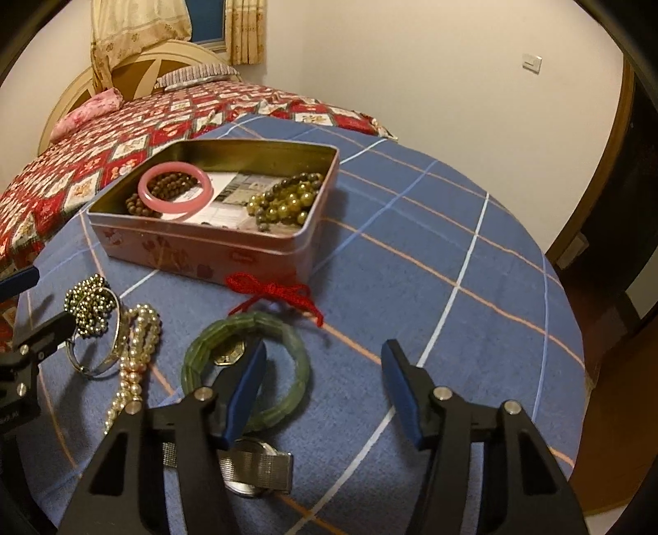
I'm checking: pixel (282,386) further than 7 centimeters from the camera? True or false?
true
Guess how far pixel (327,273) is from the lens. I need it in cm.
17.7
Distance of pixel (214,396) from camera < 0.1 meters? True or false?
true
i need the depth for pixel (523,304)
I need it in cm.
16.3
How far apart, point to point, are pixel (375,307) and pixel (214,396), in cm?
11.5
